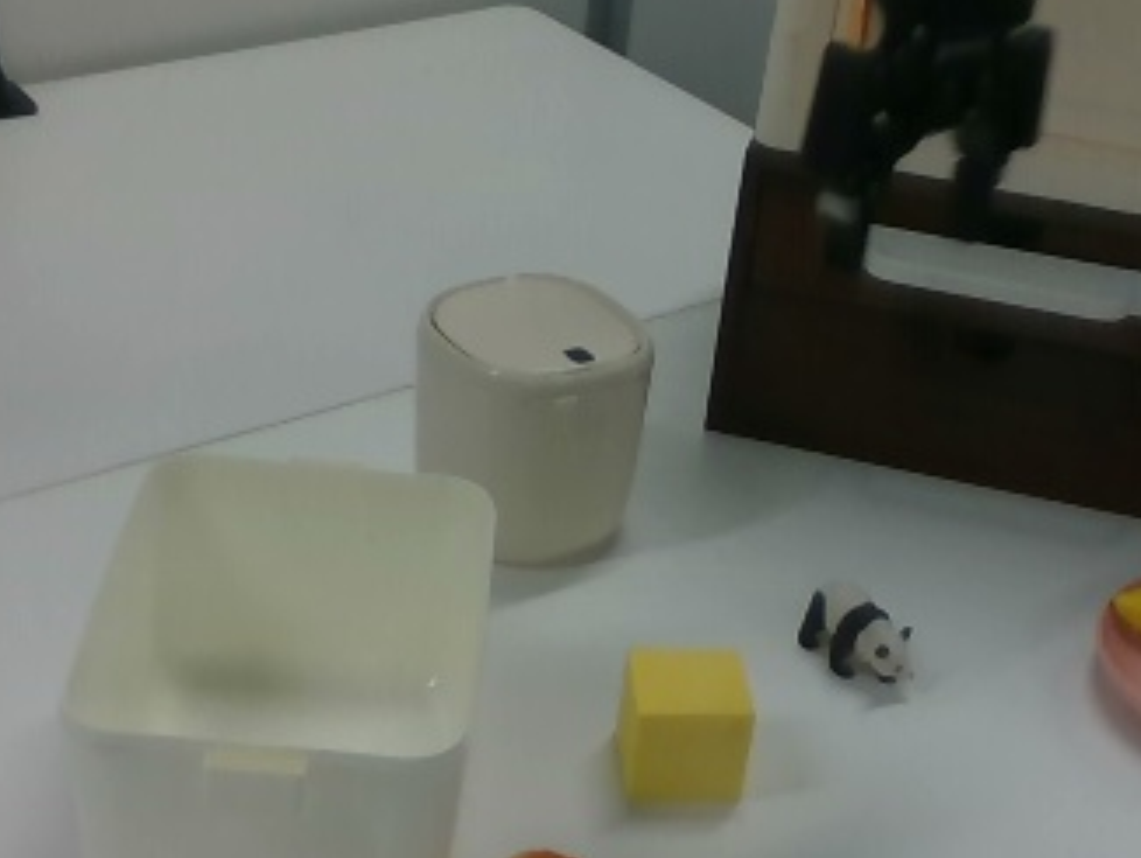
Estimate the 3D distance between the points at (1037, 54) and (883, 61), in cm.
11.7
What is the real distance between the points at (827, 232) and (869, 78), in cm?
8.0
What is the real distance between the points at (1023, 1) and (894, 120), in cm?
7.8
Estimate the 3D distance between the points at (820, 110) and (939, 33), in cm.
6.4
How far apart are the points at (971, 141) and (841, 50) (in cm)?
12.3
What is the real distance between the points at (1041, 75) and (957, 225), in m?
0.082
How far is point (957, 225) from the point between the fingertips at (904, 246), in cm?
4.3
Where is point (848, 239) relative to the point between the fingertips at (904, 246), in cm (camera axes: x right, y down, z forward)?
-3.3, 0.3, -4.4
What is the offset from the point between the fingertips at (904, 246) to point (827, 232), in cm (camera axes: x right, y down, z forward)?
-4.2, -0.1, -4.0
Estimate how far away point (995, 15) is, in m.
0.942
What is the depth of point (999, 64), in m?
1.000
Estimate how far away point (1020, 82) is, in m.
1.026
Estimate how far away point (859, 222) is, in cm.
98.0
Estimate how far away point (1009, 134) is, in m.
1.037
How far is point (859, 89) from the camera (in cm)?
93.7
